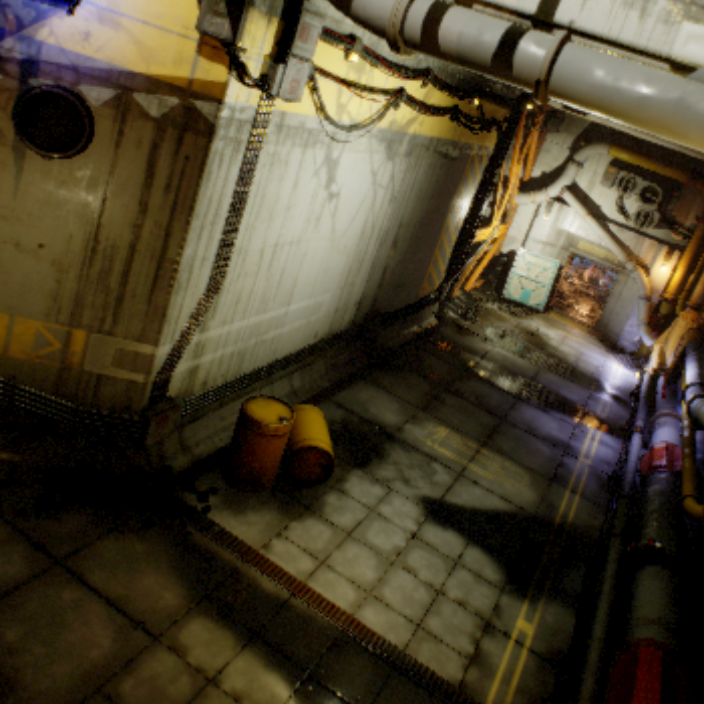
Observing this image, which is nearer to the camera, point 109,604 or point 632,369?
point 109,604

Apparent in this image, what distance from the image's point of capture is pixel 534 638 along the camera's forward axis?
30.1 ft

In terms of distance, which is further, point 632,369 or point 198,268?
point 632,369

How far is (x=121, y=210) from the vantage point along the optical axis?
26.1 ft

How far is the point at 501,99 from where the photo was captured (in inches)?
617

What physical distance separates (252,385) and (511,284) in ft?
46.6

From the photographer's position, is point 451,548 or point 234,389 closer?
point 451,548

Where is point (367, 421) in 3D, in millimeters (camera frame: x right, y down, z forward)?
(363, 1260, 12902)

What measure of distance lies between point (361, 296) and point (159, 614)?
7.70 meters

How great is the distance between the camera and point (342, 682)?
7800mm

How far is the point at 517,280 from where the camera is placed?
23.2m

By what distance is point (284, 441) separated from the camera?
996 cm

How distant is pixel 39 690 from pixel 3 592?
1.25 m

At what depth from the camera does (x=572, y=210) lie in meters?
22.3

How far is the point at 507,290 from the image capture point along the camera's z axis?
23.2m

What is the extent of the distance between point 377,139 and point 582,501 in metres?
7.94

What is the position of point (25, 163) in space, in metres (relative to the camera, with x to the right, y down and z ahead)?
(-3.73, -2.22, 7.61)

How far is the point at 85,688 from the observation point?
699 centimetres

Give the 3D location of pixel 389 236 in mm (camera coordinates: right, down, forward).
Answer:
(853, -2573, 13775)

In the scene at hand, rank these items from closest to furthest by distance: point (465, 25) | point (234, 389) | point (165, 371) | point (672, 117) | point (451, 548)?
1. point (672, 117)
2. point (465, 25)
3. point (165, 371)
4. point (451, 548)
5. point (234, 389)

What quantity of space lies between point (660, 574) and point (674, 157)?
15.9 meters

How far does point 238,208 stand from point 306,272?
2.79 m

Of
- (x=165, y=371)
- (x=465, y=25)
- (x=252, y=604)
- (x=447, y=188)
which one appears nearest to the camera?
(x=465, y=25)
